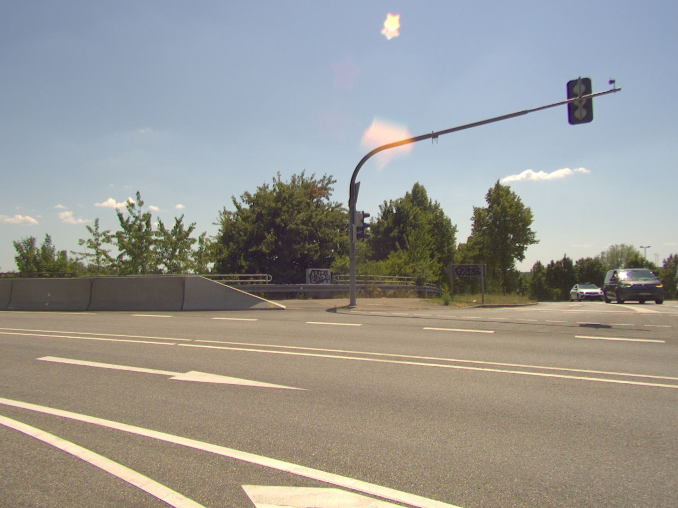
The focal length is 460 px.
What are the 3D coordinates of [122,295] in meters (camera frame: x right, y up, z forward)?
(-7.57, -1.41, 15.63)

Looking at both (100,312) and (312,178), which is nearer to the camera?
(100,312)

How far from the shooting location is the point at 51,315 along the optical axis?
47.6ft

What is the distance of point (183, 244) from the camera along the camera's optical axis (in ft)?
74.9

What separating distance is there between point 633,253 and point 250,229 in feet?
256

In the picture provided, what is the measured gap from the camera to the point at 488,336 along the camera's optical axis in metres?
9.62

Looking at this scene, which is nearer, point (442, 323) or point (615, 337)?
point (615, 337)

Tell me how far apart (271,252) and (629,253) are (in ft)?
253

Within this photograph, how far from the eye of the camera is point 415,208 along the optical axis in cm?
3370

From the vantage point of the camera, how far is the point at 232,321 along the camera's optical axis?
1250 cm

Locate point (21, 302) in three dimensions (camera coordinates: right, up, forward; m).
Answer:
(-11.75, -1.75, 16.19)

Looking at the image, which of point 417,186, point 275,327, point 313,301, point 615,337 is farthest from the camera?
point 417,186

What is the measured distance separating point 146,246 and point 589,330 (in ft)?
58.4

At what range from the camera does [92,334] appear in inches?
392

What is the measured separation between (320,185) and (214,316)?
14.1m

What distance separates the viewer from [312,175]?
2673cm

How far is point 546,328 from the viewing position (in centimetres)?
1098

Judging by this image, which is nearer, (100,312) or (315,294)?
(100,312)

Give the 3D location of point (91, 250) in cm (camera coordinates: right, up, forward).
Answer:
(-1158, 16, 2084)

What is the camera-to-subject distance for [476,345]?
28.1ft

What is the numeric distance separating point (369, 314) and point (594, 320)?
5922mm

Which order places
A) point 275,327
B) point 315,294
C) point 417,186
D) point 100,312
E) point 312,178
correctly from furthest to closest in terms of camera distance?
point 417,186 > point 312,178 > point 315,294 > point 100,312 > point 275,327

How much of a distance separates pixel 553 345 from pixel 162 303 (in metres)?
12.0
